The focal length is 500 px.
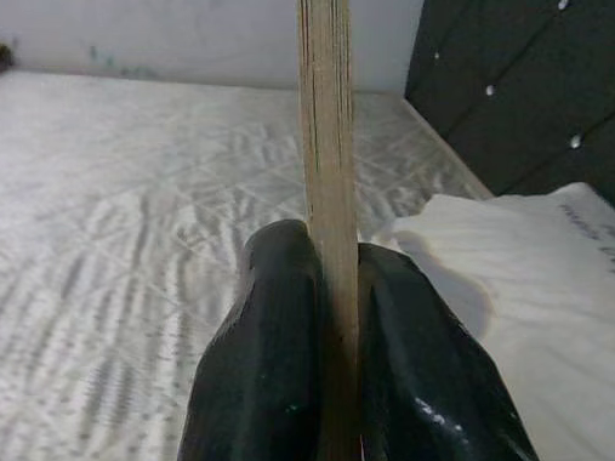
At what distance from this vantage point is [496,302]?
489 millimetres

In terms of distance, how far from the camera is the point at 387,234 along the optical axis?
27.47 inches

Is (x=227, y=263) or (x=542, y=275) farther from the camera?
(x=227, y=263)

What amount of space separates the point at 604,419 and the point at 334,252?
0.390 metres

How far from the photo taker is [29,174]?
829 mm

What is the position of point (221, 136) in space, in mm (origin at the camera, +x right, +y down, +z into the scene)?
(-185, -200, 1044)

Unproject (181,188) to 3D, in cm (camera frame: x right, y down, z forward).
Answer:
(-22.0, -7.3, 85.3)

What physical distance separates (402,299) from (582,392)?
1.314ft

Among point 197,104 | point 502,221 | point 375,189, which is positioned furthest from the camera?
point 197,104

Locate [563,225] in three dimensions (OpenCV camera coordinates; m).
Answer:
(0.299, -0.007, 0.587)

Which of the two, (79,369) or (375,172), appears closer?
(79,369)

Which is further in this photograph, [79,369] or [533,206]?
[533,206]

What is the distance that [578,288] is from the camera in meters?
0.477

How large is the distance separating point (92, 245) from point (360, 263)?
2.248 ft

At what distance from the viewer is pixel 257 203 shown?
2.769 ft

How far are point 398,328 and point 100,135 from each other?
1029 mm

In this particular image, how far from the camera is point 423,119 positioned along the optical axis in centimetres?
124.9

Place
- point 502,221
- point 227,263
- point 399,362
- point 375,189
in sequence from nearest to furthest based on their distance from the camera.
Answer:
1. point 399,362
2. point 502,221
3. point 227,263
4. point 375,189

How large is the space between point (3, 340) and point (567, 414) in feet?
1.835

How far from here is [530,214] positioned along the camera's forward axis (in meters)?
0.616

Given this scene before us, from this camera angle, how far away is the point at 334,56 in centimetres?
9.2

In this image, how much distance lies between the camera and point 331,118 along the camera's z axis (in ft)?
0.298

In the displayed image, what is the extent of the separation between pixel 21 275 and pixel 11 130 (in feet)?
1.511
